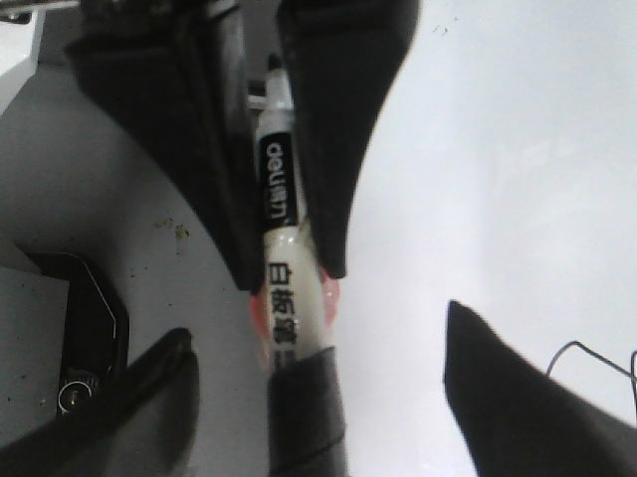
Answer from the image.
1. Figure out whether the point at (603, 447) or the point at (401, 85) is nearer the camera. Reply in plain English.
Of the point at (401, 85) and the point at (603, 447), nearest the camera position is the point at (603, 447).
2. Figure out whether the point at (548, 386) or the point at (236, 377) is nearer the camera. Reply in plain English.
Of the point at (236, 377) and the point at (548, 386), nearest the camera position is the point at (548, 386).
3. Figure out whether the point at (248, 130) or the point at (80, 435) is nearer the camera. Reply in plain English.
Of the point at (80, 435) and the point at (248, 130), nearest the camera position is the point at (80, 435).
